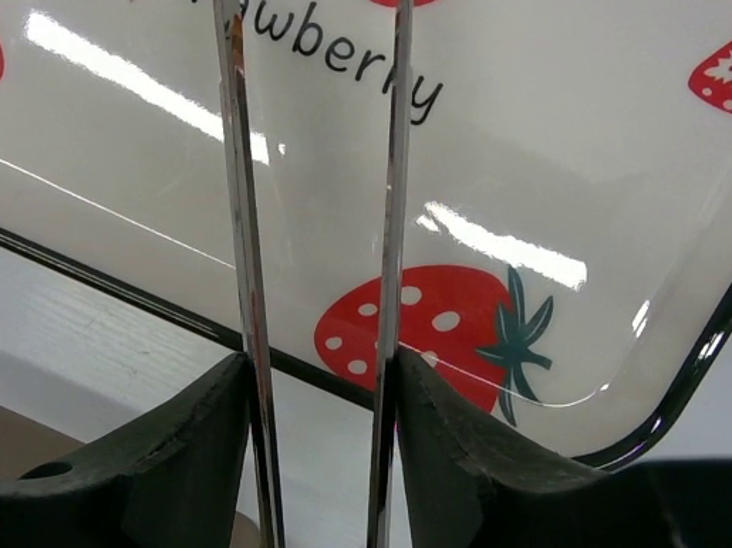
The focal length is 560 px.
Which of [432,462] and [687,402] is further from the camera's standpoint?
[687,402]

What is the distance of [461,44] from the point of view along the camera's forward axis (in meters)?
0.187

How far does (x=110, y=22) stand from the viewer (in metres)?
0.181

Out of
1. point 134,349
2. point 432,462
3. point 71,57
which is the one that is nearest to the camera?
point 432,462

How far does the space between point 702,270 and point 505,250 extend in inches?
2.78

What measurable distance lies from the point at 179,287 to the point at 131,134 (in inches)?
2.16

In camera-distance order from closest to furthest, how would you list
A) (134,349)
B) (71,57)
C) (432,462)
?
(432,462) → (71,57) → (134,349)

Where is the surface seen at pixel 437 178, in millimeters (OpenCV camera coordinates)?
(24, -33, 195)

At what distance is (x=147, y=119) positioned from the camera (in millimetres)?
187

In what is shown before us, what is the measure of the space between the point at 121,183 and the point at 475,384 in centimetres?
14.5

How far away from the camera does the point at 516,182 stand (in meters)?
0.196

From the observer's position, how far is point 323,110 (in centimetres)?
18.9

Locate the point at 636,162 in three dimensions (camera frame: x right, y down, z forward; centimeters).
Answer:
(9.2, -3.8, 19.6)

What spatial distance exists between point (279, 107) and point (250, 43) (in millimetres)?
22

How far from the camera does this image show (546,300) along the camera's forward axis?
20.3 cm

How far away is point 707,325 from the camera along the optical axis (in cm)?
19.6

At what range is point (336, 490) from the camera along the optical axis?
0.217 meters

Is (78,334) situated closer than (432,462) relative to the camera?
No

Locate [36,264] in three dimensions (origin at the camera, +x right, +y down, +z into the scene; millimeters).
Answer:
(-119, -3, 197)

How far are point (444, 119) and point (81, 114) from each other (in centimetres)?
12.2

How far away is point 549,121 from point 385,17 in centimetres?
6.4

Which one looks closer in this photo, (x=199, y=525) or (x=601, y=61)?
(x=199, y=525)

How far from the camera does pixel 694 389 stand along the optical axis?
0.648 feet
